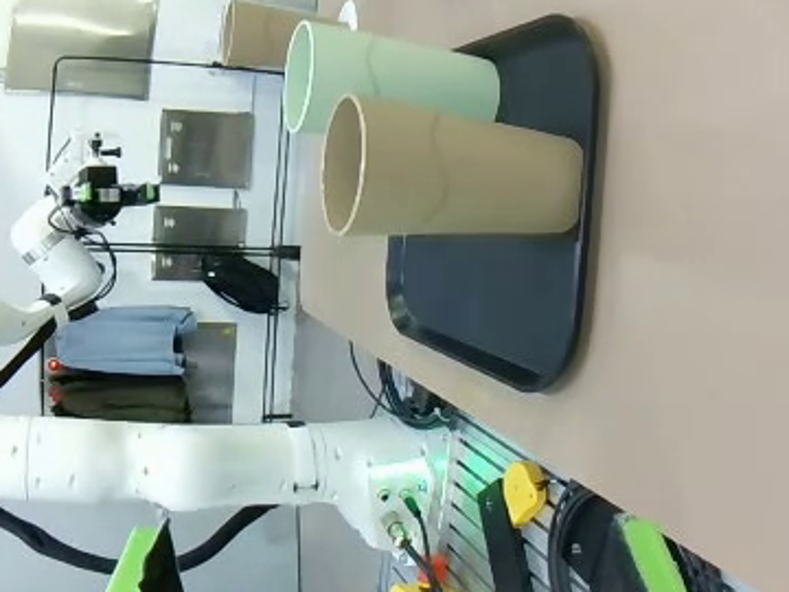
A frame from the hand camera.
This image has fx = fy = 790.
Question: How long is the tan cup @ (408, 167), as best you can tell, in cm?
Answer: That's around 16.7 cm.

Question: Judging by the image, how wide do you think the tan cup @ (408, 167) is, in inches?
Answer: About 2.8 in, judging by the image.

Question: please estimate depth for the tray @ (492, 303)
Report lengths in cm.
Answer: Close to 61.9 cm.

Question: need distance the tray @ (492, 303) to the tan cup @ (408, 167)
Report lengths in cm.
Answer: Around 20.7 cm.

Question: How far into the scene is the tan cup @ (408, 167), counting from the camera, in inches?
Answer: 17.3 in.

